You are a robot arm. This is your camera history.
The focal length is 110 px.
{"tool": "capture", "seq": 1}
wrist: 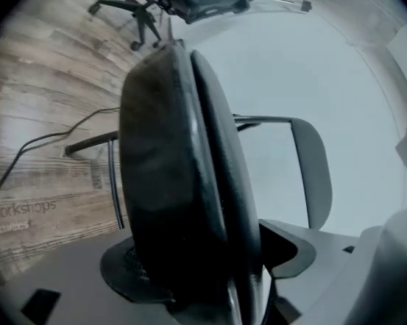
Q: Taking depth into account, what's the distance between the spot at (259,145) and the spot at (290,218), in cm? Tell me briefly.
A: About 55cm.
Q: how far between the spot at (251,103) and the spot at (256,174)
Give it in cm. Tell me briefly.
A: About 48cm, straight-line.
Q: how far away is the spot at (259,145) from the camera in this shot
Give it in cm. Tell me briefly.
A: 65cm or so.
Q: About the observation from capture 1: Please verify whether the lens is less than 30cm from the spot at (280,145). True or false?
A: false
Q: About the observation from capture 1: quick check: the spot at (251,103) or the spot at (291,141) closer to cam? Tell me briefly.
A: The spot at (291,141) is closest.
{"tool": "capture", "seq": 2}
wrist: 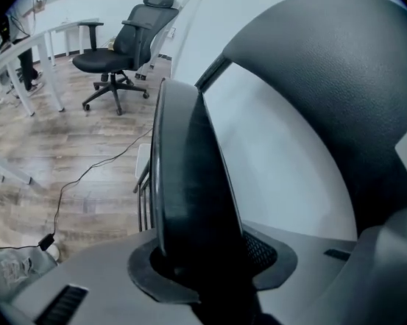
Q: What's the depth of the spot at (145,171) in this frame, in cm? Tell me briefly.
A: It's 39cm away.
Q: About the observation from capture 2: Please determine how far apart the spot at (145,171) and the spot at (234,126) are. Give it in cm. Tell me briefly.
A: Best guess: 34cm.
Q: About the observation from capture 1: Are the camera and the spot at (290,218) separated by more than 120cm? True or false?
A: false
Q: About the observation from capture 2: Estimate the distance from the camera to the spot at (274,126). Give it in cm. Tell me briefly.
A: Roughly 12cm from the viewpoint.
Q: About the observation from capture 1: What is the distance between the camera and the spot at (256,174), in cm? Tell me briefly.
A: Roughly 66cm from the viewpoint.
